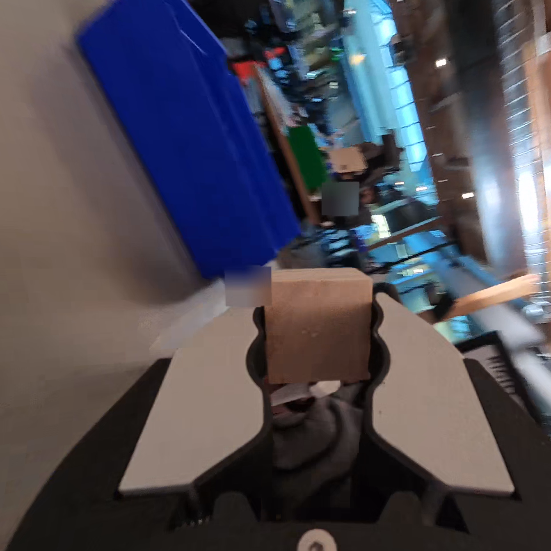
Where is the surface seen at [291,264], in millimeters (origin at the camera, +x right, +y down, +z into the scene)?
(244, -89, 4152)

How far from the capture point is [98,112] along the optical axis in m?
0.375

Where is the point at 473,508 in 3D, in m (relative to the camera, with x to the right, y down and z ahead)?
(0.035, 0.041, 0.048)

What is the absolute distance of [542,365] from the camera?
377.5 cm

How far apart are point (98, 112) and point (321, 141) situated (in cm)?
337.3

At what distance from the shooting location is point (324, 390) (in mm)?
202

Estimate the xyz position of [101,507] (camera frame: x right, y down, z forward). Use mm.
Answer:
(-30, 41, 58)

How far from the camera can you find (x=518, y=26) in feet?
9.522

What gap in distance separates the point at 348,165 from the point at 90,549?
8.854 ft

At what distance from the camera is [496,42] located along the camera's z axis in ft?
11.177

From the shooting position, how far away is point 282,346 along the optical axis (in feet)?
0.386

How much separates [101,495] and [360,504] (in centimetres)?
44.7

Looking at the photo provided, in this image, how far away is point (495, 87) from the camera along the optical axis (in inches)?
139.08

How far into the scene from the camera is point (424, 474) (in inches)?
2.16

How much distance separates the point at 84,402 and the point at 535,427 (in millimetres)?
242

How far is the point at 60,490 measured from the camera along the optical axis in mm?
62

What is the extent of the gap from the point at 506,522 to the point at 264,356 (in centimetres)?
7.5
